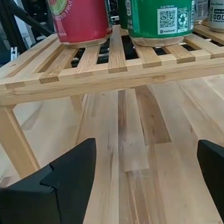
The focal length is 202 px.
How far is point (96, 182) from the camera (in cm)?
27.9
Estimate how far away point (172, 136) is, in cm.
34.5
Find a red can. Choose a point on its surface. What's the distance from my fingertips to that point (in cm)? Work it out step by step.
Where the fingertips would meet: at (152, 146), depth ≈ 10.9 cm
Red can: at (80, 19), depth ≈ 21.1 cm
Ahead = object depth - fingertip depth = 21.1 - 10.9 = 10.2 cm
Right of the fingertips ≈ -6.6 cm
Down from the fingertips ≈ -11.6 cm
Distance = √(ahead² + right² + down²) = √(10.2² + (-6.6)² + (-11.6)²) = 16.8 cm
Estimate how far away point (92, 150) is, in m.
0.092
